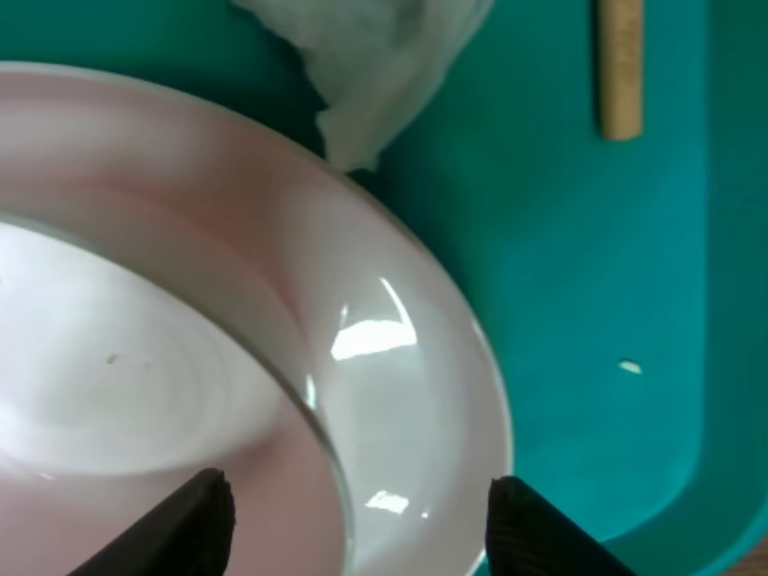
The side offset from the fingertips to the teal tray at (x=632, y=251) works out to 0.06 metres right.
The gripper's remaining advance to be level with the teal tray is 0.04 metres.
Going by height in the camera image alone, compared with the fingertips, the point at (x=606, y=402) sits higher.
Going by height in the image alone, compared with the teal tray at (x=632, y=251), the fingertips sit lower.
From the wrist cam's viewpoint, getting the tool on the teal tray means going up.
